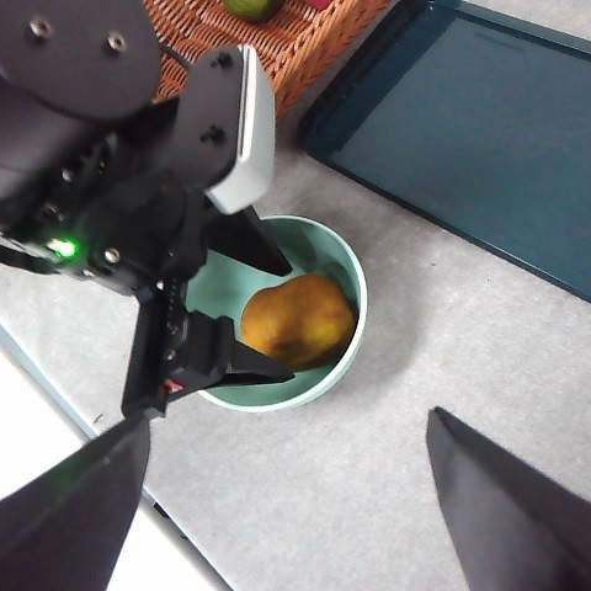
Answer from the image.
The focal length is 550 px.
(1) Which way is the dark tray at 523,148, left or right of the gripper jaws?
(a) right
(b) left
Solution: (a) right
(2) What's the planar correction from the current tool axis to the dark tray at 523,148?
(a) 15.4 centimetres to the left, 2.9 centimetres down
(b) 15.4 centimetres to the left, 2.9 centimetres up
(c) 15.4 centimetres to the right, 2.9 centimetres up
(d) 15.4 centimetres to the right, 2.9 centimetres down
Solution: (c) 15.4 centimetres to the right, 2.9 centimetres up
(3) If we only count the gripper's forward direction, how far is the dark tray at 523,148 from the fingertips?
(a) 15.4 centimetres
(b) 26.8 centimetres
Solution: (b) 26.8 centimetres
